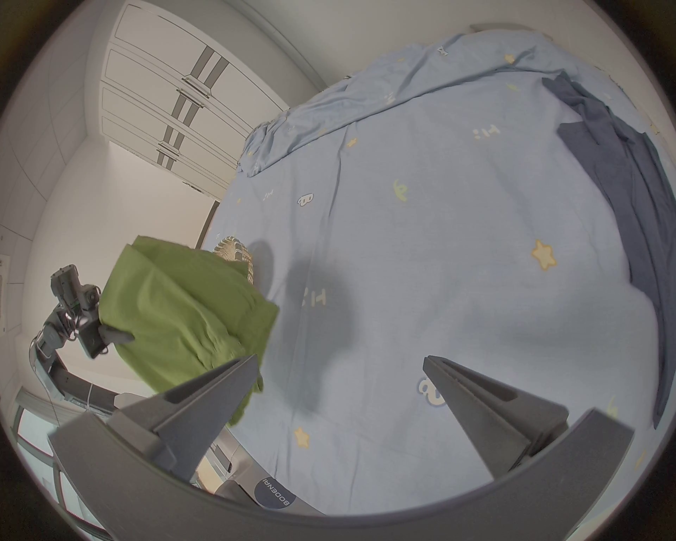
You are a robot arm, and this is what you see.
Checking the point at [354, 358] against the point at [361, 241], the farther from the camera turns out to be the point at [361, 241].
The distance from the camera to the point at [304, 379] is 270 mm.
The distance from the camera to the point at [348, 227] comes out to 320 mm.
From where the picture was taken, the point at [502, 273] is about 166 mm away.
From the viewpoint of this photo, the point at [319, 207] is 384 mm away.
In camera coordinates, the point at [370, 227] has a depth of 293 mm.
